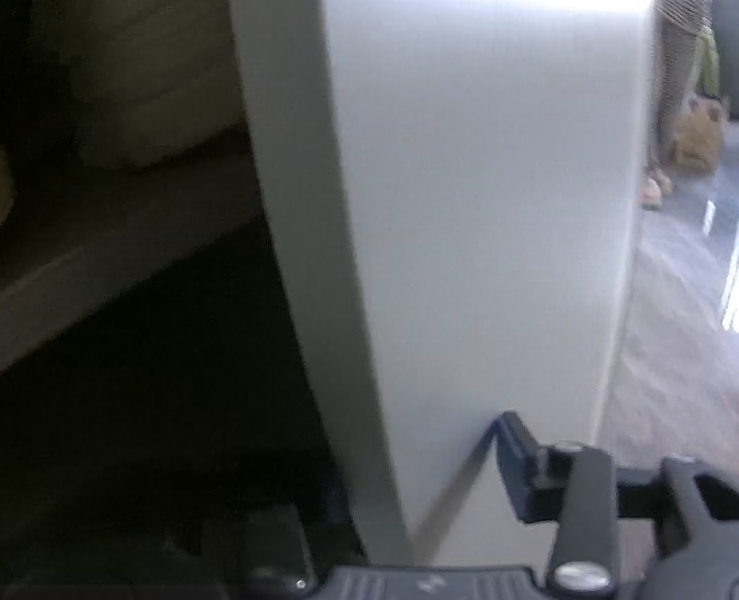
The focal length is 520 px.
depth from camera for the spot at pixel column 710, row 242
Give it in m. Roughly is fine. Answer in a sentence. I'd say 1.42 metres.
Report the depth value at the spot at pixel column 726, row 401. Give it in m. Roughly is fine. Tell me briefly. 0.89 metres, roughly.
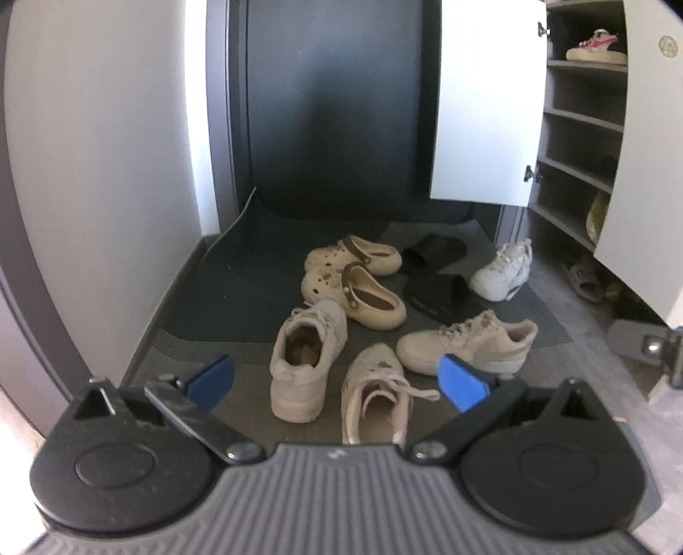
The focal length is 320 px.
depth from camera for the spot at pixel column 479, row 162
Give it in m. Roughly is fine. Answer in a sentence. I'd say 0.88 metres.
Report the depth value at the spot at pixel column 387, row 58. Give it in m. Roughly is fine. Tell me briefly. 0.87 metres, roughly.
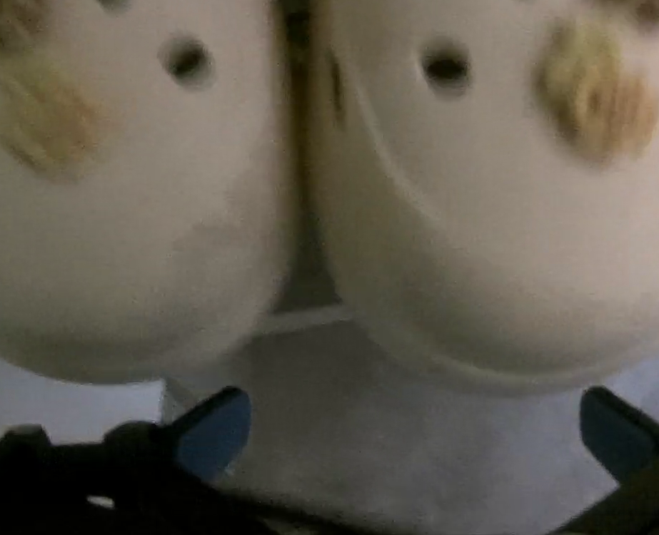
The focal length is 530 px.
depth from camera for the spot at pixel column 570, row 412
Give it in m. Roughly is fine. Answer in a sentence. I'd say 0.44 metres.
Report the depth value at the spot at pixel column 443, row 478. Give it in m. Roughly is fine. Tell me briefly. 0.43 metres, roughly.
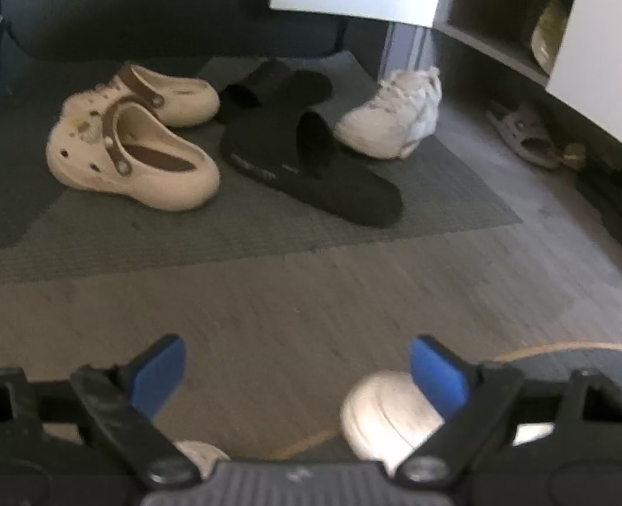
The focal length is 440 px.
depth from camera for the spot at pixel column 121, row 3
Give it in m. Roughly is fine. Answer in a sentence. I'd say 0.78 metres.
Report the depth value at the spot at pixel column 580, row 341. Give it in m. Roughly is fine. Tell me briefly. 0.43 metres, roughly.
